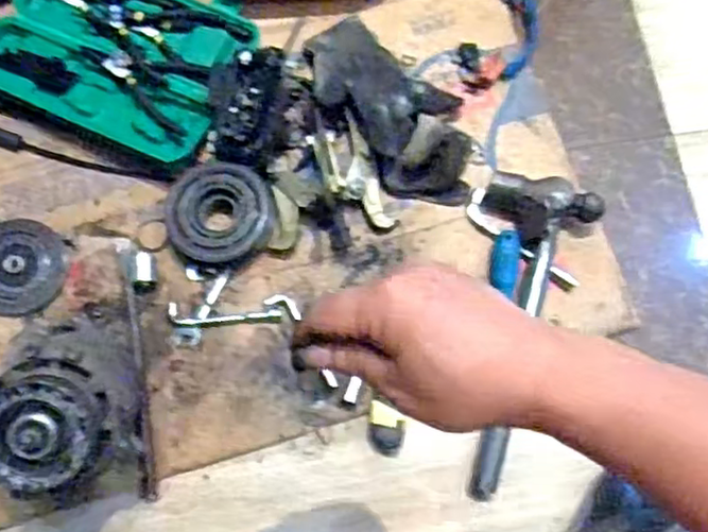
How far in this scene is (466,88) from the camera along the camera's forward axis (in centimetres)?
84.7

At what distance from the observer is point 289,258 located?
790 millimetres

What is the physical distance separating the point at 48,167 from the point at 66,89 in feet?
0.30

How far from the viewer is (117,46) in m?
0.84

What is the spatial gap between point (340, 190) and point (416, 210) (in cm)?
10.0

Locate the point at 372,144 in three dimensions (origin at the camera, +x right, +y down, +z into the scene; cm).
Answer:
(2.0, -13.2, 78.8)

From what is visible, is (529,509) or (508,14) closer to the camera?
(529,509)

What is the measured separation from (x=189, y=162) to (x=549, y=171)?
1.319ft

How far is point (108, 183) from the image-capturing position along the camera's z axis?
825 millimetres

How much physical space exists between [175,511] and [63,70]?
0.51 m

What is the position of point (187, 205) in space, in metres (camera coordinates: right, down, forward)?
(-0.181, -0.066, 0.785)

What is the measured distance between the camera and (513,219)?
77.7 centimetres

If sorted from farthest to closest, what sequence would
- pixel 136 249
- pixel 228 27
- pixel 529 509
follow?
pixel 228 27, pixel 136 249, pixel 529 509

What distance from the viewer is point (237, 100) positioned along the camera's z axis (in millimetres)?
768

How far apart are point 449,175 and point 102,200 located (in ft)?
1.26

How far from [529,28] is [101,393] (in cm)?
64.2

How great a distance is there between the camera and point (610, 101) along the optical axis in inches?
33.74

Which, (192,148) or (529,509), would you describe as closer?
(529,509)

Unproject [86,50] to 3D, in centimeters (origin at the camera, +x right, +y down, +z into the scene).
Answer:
(-31.4, -25.3, 84.7)

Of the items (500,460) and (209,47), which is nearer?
(500,460)

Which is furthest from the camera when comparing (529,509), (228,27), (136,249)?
(228,27)

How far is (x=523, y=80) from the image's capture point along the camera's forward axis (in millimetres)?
859

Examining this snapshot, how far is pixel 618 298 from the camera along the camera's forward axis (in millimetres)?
779
